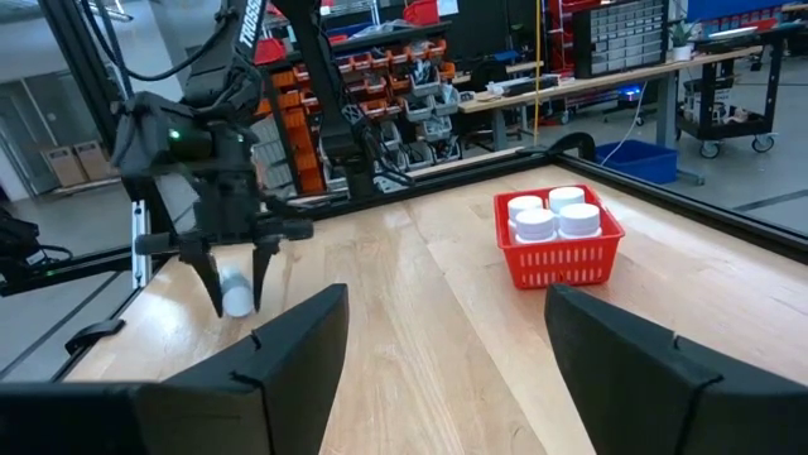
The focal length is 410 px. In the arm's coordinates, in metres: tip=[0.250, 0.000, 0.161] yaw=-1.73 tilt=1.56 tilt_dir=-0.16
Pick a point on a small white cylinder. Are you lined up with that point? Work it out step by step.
Small white cylinder: pixel (234, 293)
Going straight down, the gripper lands: below the picture
Gap right in the picture ≈ -0.239 m
Gap up in the picture ≈ 0.309 m
Picture right, in the arm's axes = (cos(yaw), sin(yaw)) = (cos(-1.73), sin(-1.73)) = (-0.159, -0.987)
Picture up, in the arm's axes = (-sin(yaw), cos(yaw)) = (0.987, -0.159)
Move = gap right × picture right + gap up × picture up = -0.239 × (-0.159, -0.987) + 0.309 × (0.987, -0.159) = (0.343, 0.187) m
New position = tip + move = (0.250, 0.000) + (0.343, 0.187) = (0.593, 0.187) m
Distance to move = √(0.343² + 0.187²) = 0.391 m
Lined up (within 0.02 m)? 0.391 ≥ 0.02, so no
